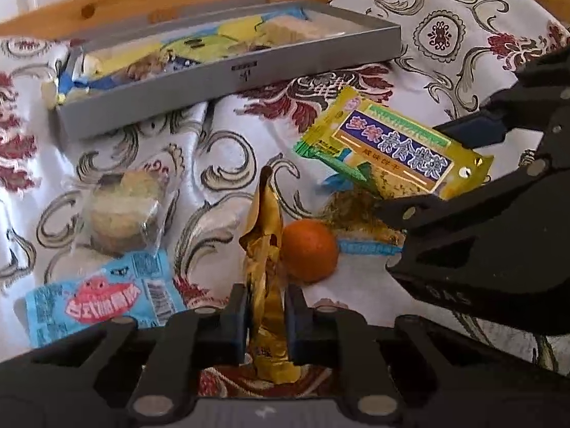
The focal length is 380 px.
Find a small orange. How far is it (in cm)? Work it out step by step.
Position in the image: (309, 251)
Edges: (309, 219), (309, 283)
Span in the image = 283 - 219 = 64 px
Actual span: about 3.7 cm
Depth = focal length * actual span / span in the image = 380 * 3.7 / 64 = 22.0 cm
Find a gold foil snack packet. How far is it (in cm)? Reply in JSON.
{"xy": [387, 153], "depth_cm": 20.4}
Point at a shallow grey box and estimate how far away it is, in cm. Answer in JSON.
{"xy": [364, 39], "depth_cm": 35.5}
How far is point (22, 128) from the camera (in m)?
0.293
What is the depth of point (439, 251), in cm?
11.2
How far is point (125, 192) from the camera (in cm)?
22.6
